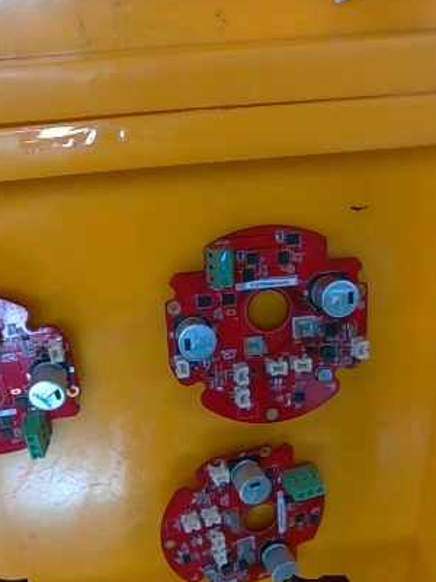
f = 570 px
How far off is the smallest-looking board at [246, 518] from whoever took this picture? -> About 30.1 cm
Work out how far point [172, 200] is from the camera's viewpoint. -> About 24.3 cm
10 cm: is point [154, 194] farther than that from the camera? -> Yes
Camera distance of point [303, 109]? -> About 17.6 cm
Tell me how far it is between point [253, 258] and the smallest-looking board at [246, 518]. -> About 14.4 cm
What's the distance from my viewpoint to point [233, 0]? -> About 22.3 cm
